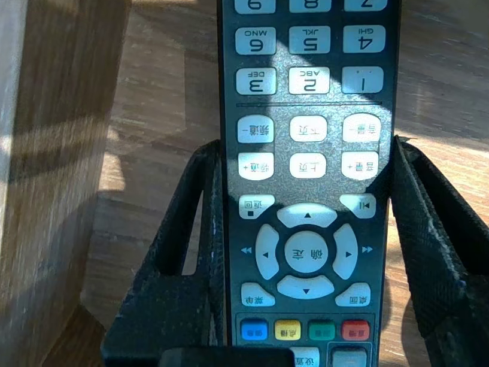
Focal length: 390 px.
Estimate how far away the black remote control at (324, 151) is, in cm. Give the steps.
Actual size ~ 4.6 cm
Endpoints: (222, 151), (391, 151)
Apparent size = 391 - 222 = 169 px
Distance from the camera = focal length * actual size / apparent size = 390 * 4.6 / 169 = 10.6 cm
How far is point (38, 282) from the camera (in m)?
0.104
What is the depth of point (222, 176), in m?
0.106
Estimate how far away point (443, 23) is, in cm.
12.6
